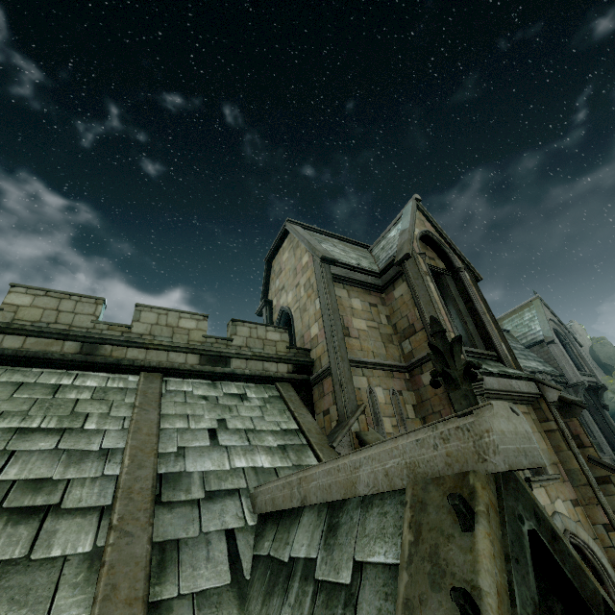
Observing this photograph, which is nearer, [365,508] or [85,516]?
[365,508]

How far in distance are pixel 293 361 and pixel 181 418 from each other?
4.52 m

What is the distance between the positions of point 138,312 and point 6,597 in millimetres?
7002

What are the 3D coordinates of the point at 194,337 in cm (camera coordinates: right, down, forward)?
(-364, 98, 992)

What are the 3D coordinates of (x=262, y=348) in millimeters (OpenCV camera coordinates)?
(-1585, 1448, 10906)

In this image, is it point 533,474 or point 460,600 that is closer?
point 460,600

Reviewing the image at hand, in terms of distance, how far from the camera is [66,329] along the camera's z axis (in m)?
8.25

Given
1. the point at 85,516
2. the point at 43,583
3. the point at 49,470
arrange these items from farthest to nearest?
the point at 49,470
the point at 85,516
the point at 43,583

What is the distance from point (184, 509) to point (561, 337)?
36870mm

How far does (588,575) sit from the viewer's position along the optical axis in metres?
2.00

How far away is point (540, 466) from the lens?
214 cm

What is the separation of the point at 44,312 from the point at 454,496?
1029 centimetres

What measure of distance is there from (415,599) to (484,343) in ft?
37.8

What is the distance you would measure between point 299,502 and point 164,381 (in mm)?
6157

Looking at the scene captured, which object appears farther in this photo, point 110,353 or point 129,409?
point 110,353

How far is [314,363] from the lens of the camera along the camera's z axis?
37.4ft

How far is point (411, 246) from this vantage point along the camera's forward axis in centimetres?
1207

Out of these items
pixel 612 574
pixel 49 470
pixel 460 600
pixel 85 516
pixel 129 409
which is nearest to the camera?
pixel 460 600

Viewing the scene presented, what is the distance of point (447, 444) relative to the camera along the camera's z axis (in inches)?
94.7

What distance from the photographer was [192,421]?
24.5ft

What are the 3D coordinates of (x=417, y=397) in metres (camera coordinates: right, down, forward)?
(3.74, 3.06, 10.46)

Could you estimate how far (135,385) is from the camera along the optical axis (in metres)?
8.20

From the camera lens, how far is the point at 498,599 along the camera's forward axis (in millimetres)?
1674
